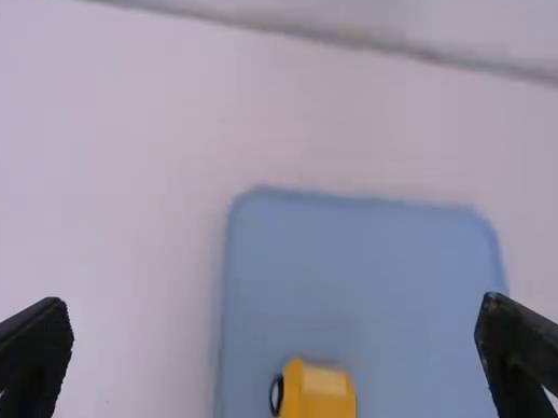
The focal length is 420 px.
Input: Please report the up or down distance, in the wrist camera image, between the gripper's pointing line and the yellow car.
Output: down: 19.9 centimetres
Input: How far forward along the gripper's pointing direction does the yellow car sit relative to the gripper's fingertips?
Output: about 12.6 centimetres
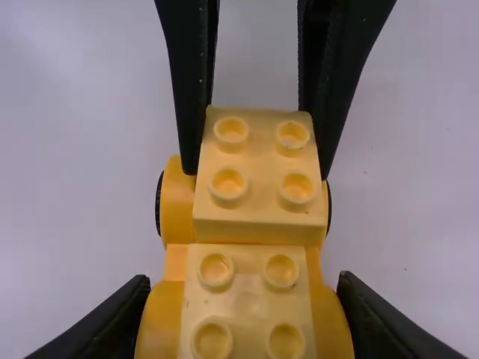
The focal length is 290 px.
Input: Please report the up or down distance, in the wrist camera image, between the gripper's pointing line and the block at (260, 196).
Output: up: 3.8 centimetres
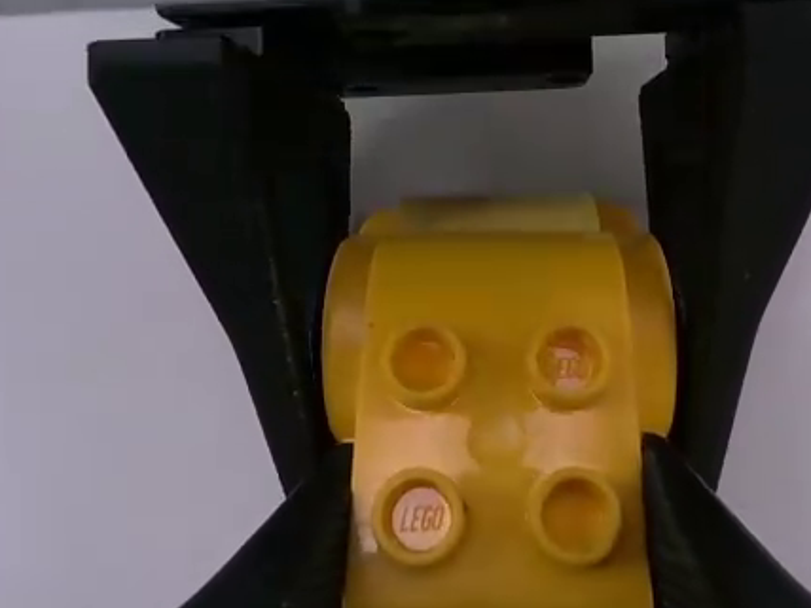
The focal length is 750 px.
Input: Please report the up or down distance, in the wrist camera image, between the gripper's pointing line and the studded yellow block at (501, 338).
Output: up: 2.0 centimetres
